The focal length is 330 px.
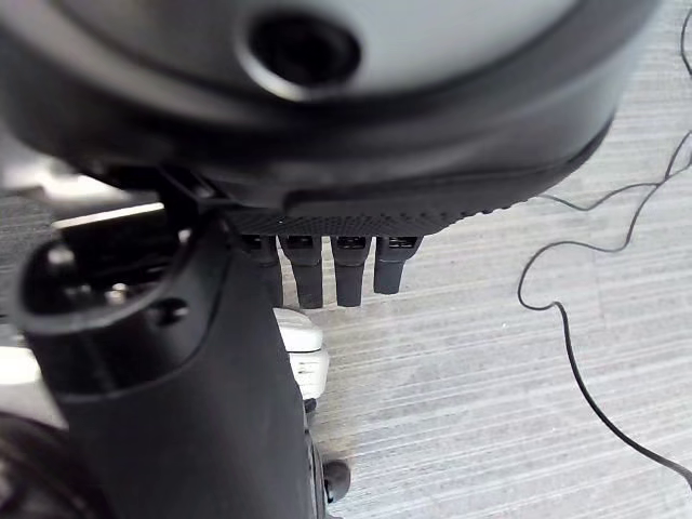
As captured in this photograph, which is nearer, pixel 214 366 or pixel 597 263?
pixel 214 366

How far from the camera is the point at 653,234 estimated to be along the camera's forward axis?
25.12 inches

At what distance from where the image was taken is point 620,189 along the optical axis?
24.70 inches

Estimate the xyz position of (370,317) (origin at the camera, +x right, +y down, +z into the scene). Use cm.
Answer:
(4.7, 8.5, 60.1)

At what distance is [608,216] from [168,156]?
2.612 feet

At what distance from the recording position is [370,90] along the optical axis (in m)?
0.041

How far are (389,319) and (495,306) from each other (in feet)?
0.672

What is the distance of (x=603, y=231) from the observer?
2.066 ft

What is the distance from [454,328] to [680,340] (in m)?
0.475

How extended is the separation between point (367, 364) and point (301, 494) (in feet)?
1.799

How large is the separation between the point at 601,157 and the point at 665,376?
0.460 m

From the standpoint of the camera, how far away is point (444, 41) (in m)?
0.038

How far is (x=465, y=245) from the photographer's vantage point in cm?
61.0

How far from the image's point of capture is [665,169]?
632 millimetres

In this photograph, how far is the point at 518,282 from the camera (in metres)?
0.621

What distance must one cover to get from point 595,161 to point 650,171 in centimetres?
11.9

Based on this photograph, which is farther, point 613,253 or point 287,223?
point 613,253

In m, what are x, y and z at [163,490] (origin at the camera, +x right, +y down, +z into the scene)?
(-0.027, 0.032, 0.048)

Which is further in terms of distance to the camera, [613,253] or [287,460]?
[613,253]

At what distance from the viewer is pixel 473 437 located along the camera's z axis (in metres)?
0.622

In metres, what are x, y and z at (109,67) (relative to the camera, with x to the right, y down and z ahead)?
(-0.025, -0.022, 0.035)
